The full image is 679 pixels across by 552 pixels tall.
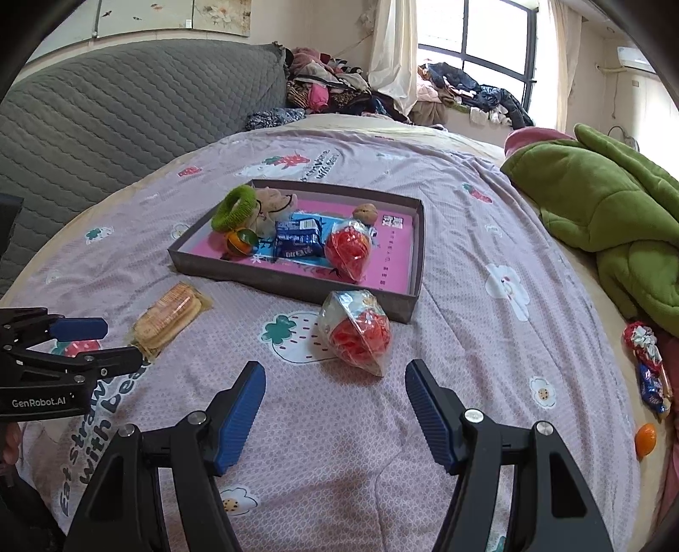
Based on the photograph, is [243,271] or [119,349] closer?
[119,349]

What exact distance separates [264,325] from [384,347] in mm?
113

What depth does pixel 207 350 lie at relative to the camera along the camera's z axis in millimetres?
204

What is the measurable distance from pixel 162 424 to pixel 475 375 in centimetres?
25.5

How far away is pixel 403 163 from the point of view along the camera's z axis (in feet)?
1.837

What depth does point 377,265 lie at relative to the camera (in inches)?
11.80

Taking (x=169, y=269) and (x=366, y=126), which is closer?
(x=169, y=269)

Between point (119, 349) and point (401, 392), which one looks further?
point (401, 392)

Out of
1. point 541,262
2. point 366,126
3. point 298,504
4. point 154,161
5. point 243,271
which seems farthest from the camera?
point 366,126

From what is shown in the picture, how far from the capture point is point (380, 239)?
1.118 ft

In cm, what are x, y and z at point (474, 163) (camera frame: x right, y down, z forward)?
(40.1, -38.9, 61.0)

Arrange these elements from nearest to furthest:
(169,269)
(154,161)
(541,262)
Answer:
(169,269), (541,262), (154,161)

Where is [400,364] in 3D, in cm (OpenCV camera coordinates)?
(5.4, 5.7, 21.0)

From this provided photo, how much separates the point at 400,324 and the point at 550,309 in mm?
208

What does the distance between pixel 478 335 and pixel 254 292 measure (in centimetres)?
23.1

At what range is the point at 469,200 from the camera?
44.3 cm

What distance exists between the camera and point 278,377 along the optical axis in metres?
0.191

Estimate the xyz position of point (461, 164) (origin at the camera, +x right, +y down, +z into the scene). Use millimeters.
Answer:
(370, -393, 636)

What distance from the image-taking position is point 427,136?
1.028 m

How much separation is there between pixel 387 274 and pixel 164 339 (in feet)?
0.799

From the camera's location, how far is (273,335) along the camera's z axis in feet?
0.731

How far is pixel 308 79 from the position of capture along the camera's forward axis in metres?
1.365

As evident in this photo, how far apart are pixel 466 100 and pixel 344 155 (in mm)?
2431
